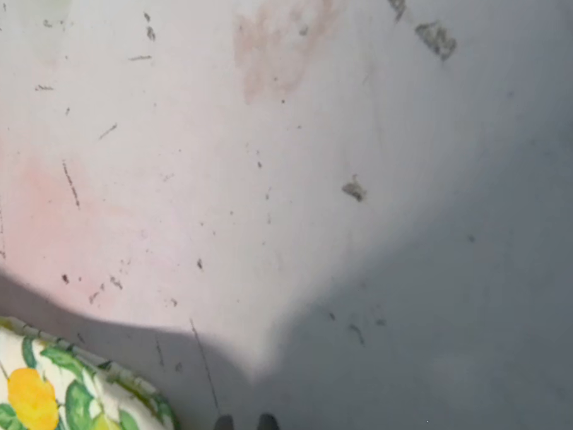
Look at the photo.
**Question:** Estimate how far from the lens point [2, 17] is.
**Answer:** 16.0 cm.

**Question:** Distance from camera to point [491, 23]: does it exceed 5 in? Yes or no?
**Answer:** No.

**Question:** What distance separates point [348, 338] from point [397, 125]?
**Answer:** 4.4 cm.

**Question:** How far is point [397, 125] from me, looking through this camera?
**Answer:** 9.1 cm.

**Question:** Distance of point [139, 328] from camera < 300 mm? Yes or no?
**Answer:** Yes.

